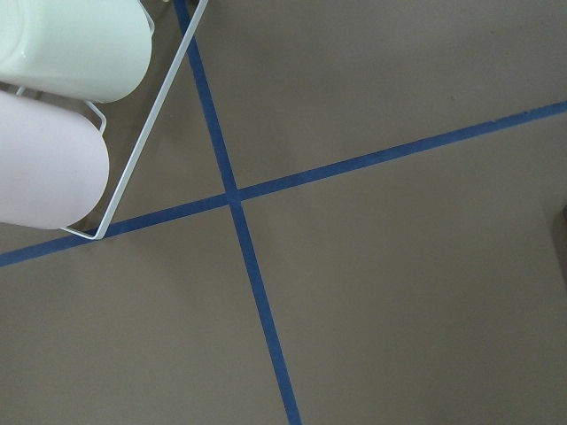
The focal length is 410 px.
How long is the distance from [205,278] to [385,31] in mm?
260

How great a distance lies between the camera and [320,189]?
34.4 centimetres

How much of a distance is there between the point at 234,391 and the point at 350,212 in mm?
172

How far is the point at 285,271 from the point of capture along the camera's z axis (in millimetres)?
338

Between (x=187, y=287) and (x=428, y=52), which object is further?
(x=428, y=52)

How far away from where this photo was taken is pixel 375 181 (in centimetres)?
34.7

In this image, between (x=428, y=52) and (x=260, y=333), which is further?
(x=428, y=52)

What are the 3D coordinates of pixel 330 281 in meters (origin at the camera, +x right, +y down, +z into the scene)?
(0.039, 0.054, 0.339)

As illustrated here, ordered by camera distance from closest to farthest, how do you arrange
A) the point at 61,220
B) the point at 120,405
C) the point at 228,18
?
the point at 61,220
the point at 120,405
the point at 228,18

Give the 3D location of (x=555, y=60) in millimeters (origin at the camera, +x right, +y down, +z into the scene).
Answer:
(241, -137, 363)

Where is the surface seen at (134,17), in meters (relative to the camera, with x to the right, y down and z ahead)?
(-0.087, -0.115, 0.238)

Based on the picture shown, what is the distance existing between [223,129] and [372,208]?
0.461 ft

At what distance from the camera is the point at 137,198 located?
0.335 meters

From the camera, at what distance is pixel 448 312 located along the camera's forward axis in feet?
1.125

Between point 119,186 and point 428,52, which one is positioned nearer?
point 119,186

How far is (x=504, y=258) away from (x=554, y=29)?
0.211m

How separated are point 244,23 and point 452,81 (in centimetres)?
18.6

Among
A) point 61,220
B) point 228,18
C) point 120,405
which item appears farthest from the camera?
point 228,18

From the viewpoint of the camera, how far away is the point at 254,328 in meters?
0.333

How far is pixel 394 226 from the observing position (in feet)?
1.132

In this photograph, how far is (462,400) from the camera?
339 mm

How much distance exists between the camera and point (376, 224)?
0.344 m

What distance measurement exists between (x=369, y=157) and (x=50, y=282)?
0.278 m
